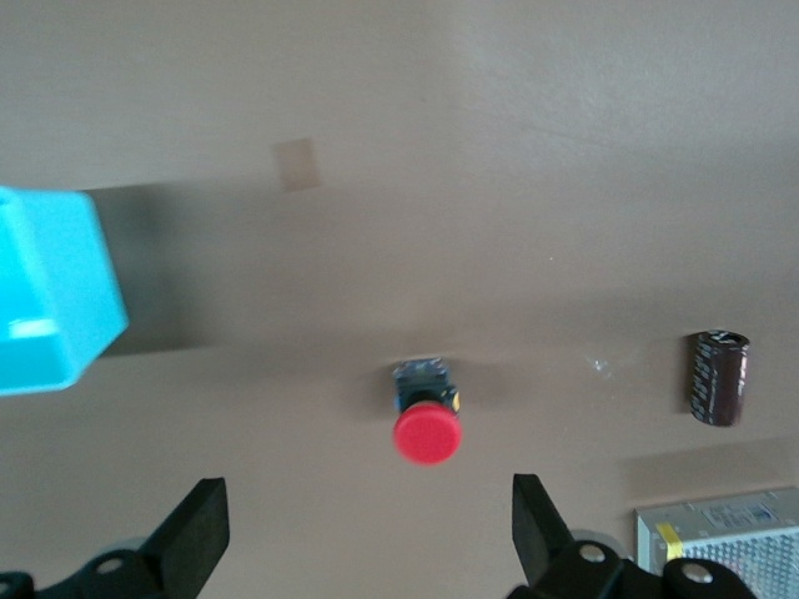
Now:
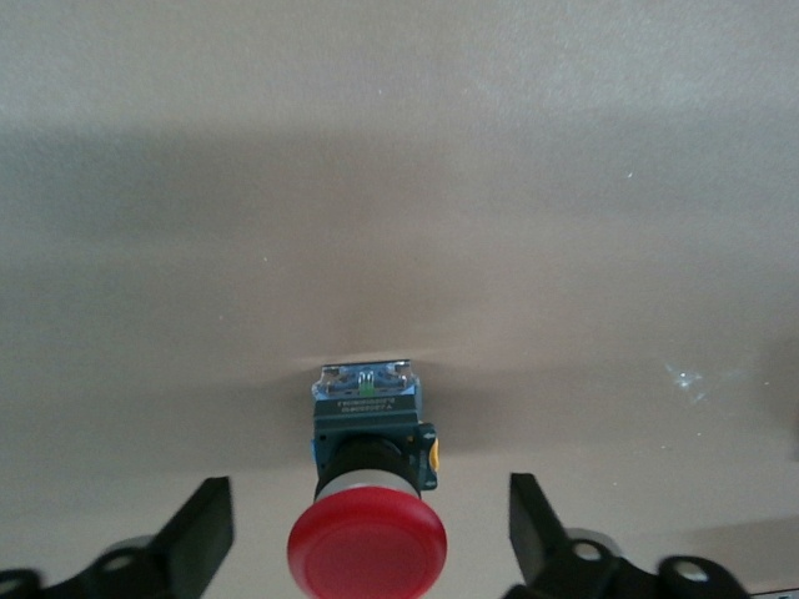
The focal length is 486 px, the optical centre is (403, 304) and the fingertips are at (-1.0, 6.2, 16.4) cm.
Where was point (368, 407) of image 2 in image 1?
[423, 379]
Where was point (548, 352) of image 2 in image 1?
[518, 351]
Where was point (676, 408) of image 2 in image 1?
[595, 382]
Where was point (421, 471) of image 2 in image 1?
[449, 406]
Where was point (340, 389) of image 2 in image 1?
[407, 373]
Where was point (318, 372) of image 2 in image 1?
[395, 365]
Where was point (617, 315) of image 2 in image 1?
[554, 329]
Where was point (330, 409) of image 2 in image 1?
[404, 381]
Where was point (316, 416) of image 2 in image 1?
[397, 384]
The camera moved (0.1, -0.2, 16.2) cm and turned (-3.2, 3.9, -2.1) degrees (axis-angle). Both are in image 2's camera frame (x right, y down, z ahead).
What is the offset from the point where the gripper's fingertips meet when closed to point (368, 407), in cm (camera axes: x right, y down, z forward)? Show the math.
Match in image 1: (423, 379)
Lens distortion: small
With the camera's turn undone = (423, 379) rotated by (3.2, -3.9, 2.1) degrees = (388, 351)
Disparity in y = 351 − 407 = -56 px
Pixels from centre = 351 − 304 = 47 px
Depth = (focal length × move down − pixels from centre × move ahead) / disparity = (486 × (-0.2) − 47 × 16.2) / (-56) = (-97.2 − 761.4) / (-56) = -858.6 / (-56) = 15.3 cm
Right of the camera = (x − centre x) × depth / focal length = (368 − 403) × 15.3 / 486 = -1.1 cm
Down from the camera = (y − centre y) × depth / focal length = (407 − 304) × 15.3 / 486 = 3.2 cm
Offset = (right, down, depth) − fingertips = (-1.1, 3.2, 15.3) − (-1.0, 6.2, 16.4) = (-0.1, -3.0, -1.1) cm
Between the fingers? no
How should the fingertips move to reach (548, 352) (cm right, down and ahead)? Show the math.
Match in image 1: (518, 351)
Lens distortion: small
With the camera's turn undone = (518, 351) rotated by (3.2, -3.9, 2.1) degrees = (482, 327)
Disparity in x = 482 − 548 = -66 px
Pixels from centre = 482 − 403 = 79 px
Depth = (focal length × move right − pixels from centre × move ahead) / disparity = (486 × 0.1 − 79 × 16.2) / (-66) = (48.6 − 1279.8) / (-66) = -1231.2 / (-66) = 18.7 cm
Right of the camera = (x − centre x) × depth / focal length = (548 − 403) × 18.7 / 486 = 5.6 cm
Down from the camera = (y − centre y) × depth / focal length = (352 − 304) × 18.7 / 486 = 1.8 cm
Offset = (right, down, depth) − fingertips = (5.6, 1.8, 18.7) − (-1.0, 6.2, 16.4) = (6.6, -4.4, 2.3) cm
Between the fingers? no
